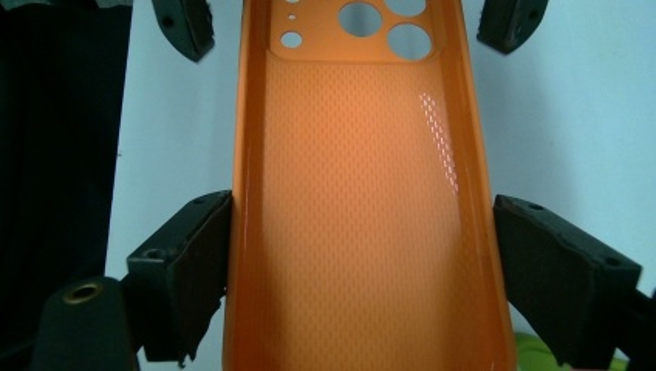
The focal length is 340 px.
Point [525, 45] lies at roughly 21.8 cm from the camera.
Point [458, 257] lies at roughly 8.9 cm from the camera.
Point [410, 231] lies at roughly 9.1 cm from the camera.
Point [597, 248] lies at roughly 6.1 cm from the camera.
